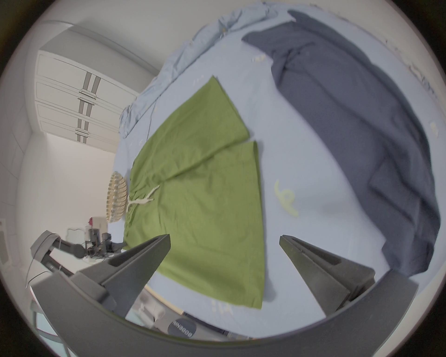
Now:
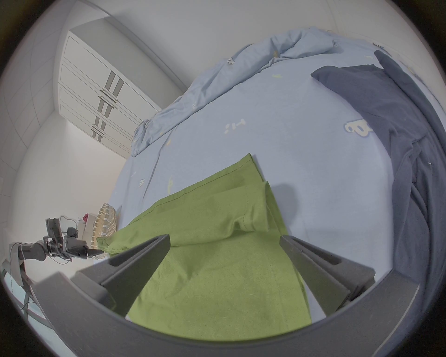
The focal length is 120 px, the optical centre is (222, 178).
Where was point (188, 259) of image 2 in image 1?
[179, 140]
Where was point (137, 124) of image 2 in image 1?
[120, 113]
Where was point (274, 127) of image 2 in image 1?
[217, 73]
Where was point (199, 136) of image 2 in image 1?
[177, 94]
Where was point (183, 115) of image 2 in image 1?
[163, 88]
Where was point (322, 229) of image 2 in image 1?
[236, 97]
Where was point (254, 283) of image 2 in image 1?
[211, 127]
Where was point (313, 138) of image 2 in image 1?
[234, 70]
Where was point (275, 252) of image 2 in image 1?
[217, 112]
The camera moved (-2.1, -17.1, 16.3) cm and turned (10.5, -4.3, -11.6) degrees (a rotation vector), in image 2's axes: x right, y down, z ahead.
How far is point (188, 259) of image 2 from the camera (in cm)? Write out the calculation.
In image 1: (179, 140)
Lens distortion: too large to triangulate
Estimated depth ≈ 14.3 cm
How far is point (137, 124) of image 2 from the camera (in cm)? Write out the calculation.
In image 1: (120, 113)
Lens distortion: too large to triangulate
Estimated depth ≈ 119.4 cm
